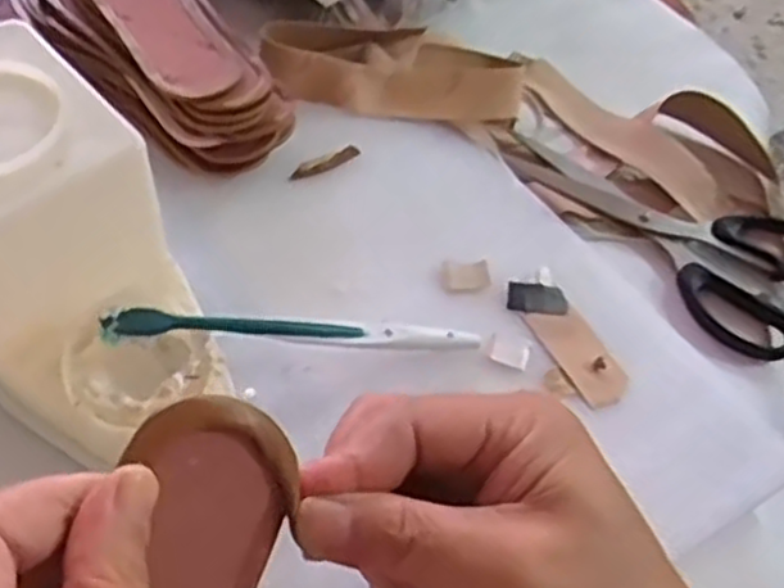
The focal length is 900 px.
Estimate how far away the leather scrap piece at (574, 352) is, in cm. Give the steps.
Opposite edges: (547, 314), (616, 403)
True size across the line of sight ≈ 5.8 cm
Size in the image = √((616 - 547)² + (403 - 314)²) = 113 px
Distance from the camera = focal length × true size / size in the image = 900 × 5.8 / 113 = 46.2 cm
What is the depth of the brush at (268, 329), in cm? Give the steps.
Opposite edges: (99, 324), (475, 333)
True size across the line of sight ≈ 17.9 cm
Size in the image = √((475 - 99)² + (333 - 324)²) = 376 px
Distance from the camera = focal length × true size / size in the image = 900 × 17.9 / 376 = 42.8 cm
